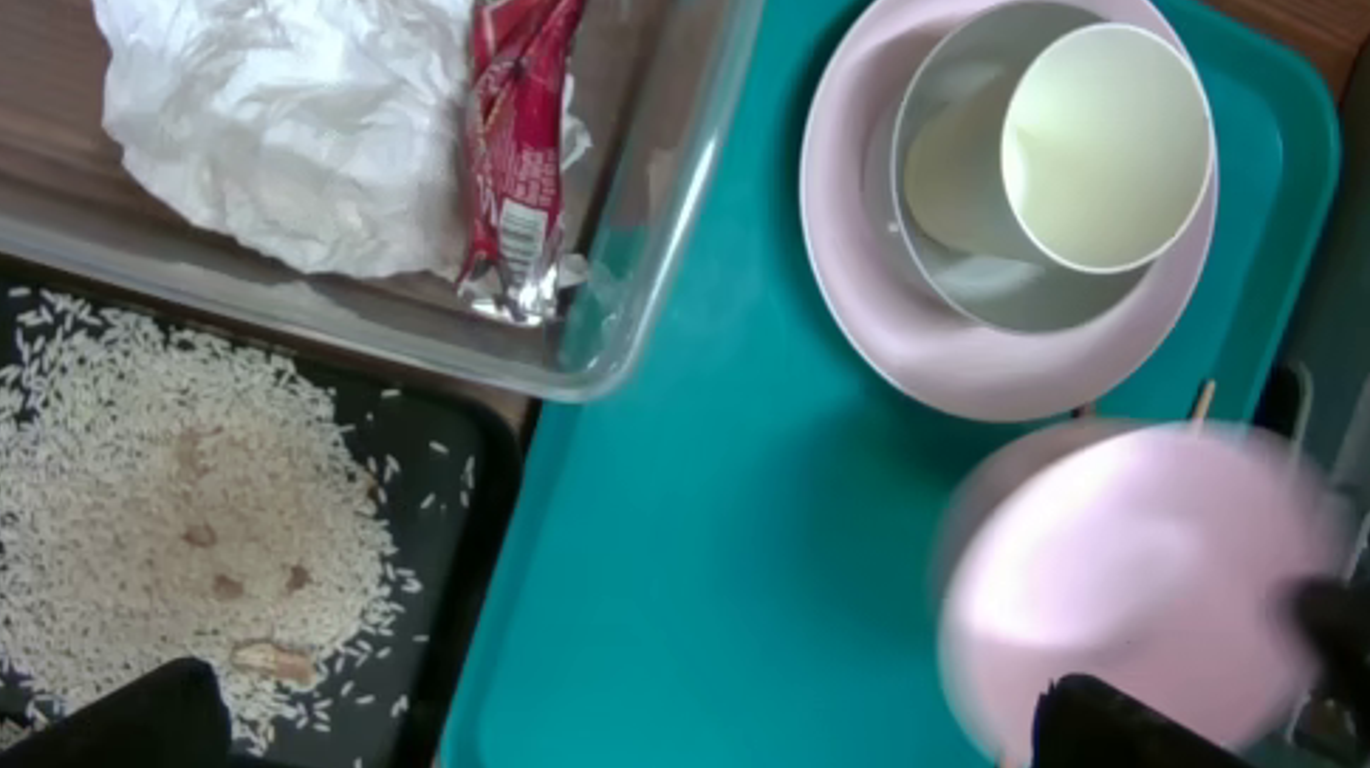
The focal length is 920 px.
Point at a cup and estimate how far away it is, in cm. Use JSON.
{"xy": [1057, 168], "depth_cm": 28.7}
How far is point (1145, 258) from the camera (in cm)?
29.5
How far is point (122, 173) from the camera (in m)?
0.313
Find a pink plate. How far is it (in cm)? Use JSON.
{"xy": [992, 374], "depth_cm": 38.2}
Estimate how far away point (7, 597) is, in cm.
31.9
